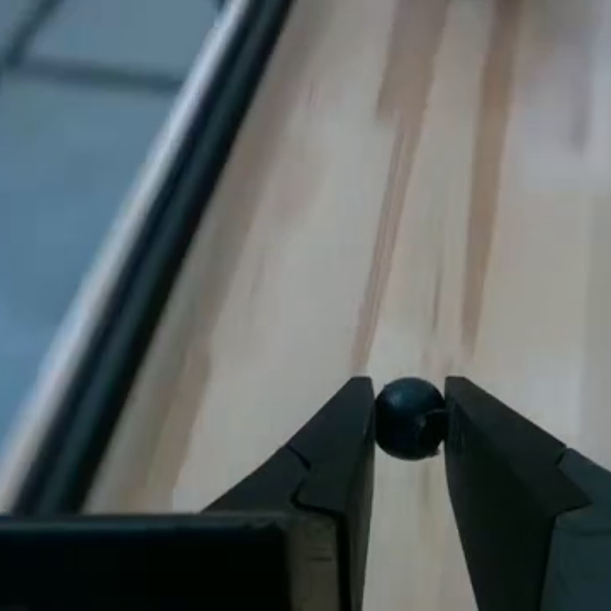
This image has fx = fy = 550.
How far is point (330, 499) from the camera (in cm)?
6.0
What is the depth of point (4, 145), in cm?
131.7
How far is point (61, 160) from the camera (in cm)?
128.2
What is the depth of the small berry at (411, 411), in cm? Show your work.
Physical span ≈ 1.5 cm
Edges: (411, 377), (411, 460)
Apparent span = 460 − 377 = 83 px
Depth = focal length × physical span / apparent span = 550 × 1.5 / 83 = 9.9 cm
